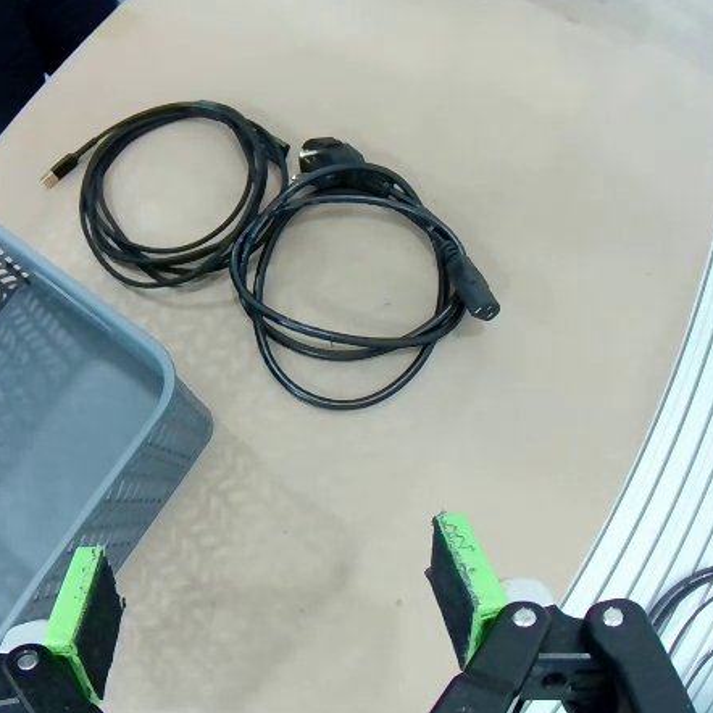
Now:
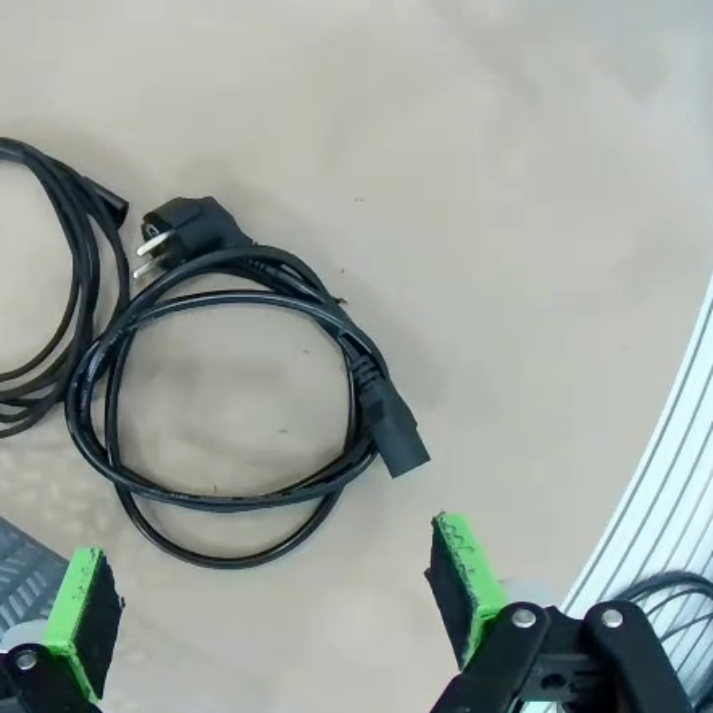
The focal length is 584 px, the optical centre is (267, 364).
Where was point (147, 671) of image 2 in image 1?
[244, 515]
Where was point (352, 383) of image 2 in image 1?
[440, 265]
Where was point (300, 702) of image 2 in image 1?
[383, 561]
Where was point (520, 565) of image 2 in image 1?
[580, 438]
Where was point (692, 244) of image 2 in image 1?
[694, 207]
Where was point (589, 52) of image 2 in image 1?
[604, 82]
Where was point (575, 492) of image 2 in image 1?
[621, 379]
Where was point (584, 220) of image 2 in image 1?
[606, 183]
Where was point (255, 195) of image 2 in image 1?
[376, 152]
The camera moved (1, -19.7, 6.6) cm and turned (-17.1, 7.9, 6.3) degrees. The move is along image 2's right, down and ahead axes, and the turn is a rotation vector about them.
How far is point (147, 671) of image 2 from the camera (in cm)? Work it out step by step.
Match in image 1: (244, 515)
Lens distortion: too large to triangulate
Depth by eye ≈ 31.6 cm
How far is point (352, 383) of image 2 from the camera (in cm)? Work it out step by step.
Match in image 1: (440, 265)
Lens distortion: small
With the camera's turn undone = (440, 265) rotated by (17.1, -7.9, -6.3) degrees = (346, 60)
Parallax in y = 60 - 383 = -323 px
Pixels from centre = 60 - 364 = -304 px
Depth = (focal length × move down - pixels from centre × move ahead) / parallax = (584 × (-19.7) - (-304) × 6.6) / (-323) = (-11504.8 - (-2006.4)) / (-323) = -9498.4 / (-323) = 29.4 cm
